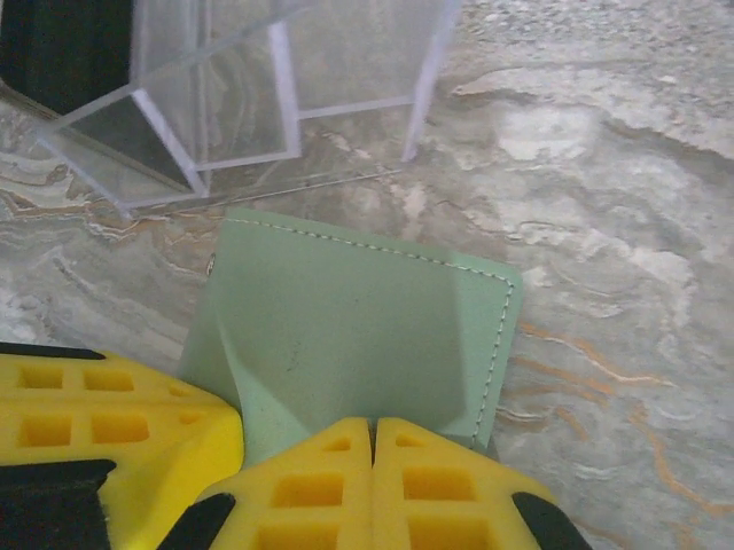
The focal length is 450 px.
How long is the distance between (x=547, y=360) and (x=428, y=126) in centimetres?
6.9

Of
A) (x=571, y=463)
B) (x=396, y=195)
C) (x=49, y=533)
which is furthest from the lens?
(x=396, y=195)

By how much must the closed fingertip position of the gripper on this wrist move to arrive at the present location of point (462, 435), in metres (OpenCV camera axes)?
(0.020, 0.001, 0.008)

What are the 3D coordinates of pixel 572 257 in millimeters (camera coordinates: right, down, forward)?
(49, -4, 108)

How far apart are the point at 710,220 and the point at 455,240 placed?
58mm

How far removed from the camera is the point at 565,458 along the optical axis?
100 millimetres

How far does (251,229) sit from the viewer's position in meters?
0.119

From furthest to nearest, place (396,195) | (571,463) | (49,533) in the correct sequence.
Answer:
(396,195) → (571,463) → (49,533)

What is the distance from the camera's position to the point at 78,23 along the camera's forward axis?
0.107 meters

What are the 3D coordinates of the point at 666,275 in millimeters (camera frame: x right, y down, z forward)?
(68, 0, 101)

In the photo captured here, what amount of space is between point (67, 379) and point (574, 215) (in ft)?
0.401

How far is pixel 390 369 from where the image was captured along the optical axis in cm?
10.5

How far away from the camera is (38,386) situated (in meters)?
0.096

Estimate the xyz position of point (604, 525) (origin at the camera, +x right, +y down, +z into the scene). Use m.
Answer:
(0.051, 0.054, 0.095)

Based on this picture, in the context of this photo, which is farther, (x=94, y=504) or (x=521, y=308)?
(x=521, y=308)

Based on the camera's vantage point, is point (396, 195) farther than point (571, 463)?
Yes

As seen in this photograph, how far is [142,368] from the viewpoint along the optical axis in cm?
11.1

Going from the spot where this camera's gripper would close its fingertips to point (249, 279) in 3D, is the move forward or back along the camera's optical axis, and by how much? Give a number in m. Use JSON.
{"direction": "forward", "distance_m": 0.024}

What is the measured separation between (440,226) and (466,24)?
0.198ft

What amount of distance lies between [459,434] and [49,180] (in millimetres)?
162

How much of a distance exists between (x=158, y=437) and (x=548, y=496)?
2.81 inches

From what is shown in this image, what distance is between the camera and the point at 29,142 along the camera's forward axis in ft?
0.540

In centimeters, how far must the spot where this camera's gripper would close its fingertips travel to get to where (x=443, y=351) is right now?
2.6

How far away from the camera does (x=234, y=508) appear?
2.40 inches

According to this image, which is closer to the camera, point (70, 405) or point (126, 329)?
point (70, 405)

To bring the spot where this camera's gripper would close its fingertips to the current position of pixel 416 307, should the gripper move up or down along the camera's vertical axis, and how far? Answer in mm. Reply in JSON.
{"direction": "up", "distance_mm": 28}

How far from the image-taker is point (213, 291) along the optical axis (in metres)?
0.120
